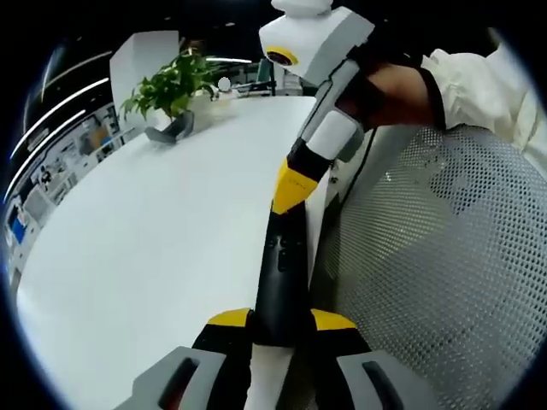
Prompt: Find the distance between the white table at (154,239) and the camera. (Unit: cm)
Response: 17.5cm.

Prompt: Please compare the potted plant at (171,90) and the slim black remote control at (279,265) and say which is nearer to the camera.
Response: The slim black remote control.

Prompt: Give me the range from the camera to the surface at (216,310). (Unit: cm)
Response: 12.2cm.

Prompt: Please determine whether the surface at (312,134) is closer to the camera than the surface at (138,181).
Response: Yes.

